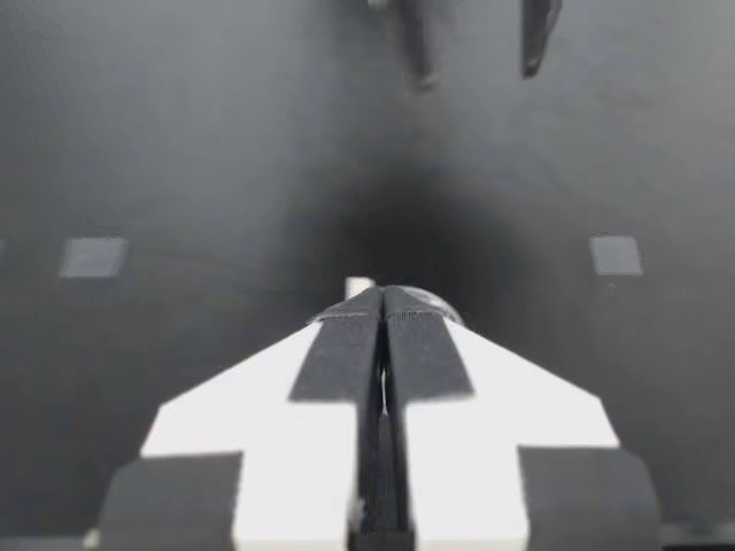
deeper object, the spot at pixel column 350, row 155 vs the spot at pixel column 23, row 387: the spot at pixel column 350, row 155
lens-to-spot at pixel column 180, row 324 distance: 28.4 centimeters
farther from camera (the spot at pixel column 237, row 181 vs the spot at pixel column 8, row 428): the spot at pixel column 237, row 181
distance between the spot at pixel column 8, row 428 and the spot at pixel column 350, row 155: 17.5 centimeters
the spot at pixel column 145, row 351 z-depth: 27.8 centimeters
depth reading for the spot at pixel column 146, row 121: 34.1 centimeters
